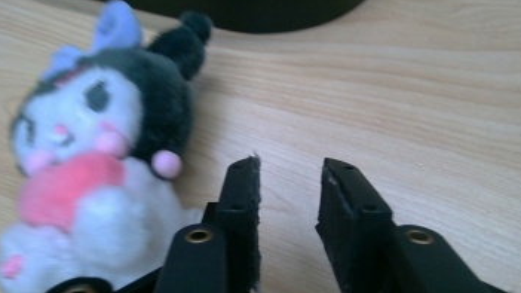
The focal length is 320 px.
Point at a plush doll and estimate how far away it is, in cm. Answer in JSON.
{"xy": [91, 167], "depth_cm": 9.8}
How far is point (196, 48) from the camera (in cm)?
14.2
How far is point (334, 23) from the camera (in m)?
0.193
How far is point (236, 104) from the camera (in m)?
0.168
